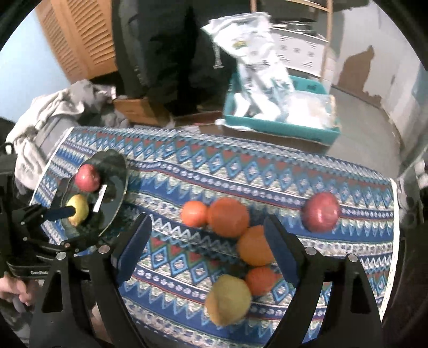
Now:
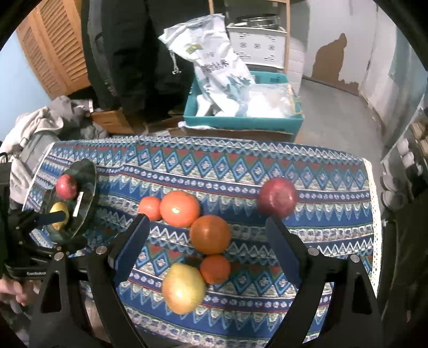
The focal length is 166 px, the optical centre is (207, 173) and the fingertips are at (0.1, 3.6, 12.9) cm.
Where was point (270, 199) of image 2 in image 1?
[318, 213]
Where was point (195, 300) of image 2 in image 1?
[243, 313]
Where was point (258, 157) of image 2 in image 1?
[304, 168]
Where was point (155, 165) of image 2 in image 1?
[197, 164]
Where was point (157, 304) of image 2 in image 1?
[192, 314]
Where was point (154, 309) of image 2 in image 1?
[188, 319]
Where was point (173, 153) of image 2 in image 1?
[217, 154]
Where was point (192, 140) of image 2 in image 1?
[239, 143]
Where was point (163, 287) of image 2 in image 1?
[208, 300]
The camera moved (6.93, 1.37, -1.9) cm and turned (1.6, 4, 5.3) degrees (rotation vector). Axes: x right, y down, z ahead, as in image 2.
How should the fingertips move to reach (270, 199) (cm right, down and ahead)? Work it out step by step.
In image 1: (318, 213)
Lens distortion: too large to triangulate
Depth by eye: about 24.3 cm
Right of the camera: about 9.8 cm
Down from the camera: about 4.0 cm
Offset = (right, down, depth) - fingertips = (9.8, 4.0, 24.3) - (0.1, 3.6, 12.9) = (9.7, 0.4, 11.4) cm
Is that point where the fingertips would close? no
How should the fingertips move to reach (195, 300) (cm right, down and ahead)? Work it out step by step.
In image 1: (243, 313)
Lens distortion: too large to triangulate
Depth by eye: about 17.3 cm
Right of the camera: about -1.5 cm
Down from the camera: about 16.9 cm
Offset = (right, down, depth) - fingertips = (-1.5, 16.9, 17.3) - (0.1, 3.6, 12.9) = (-1.6, 13.3, 4.4) cm
Is that point where the fingertips would close? no
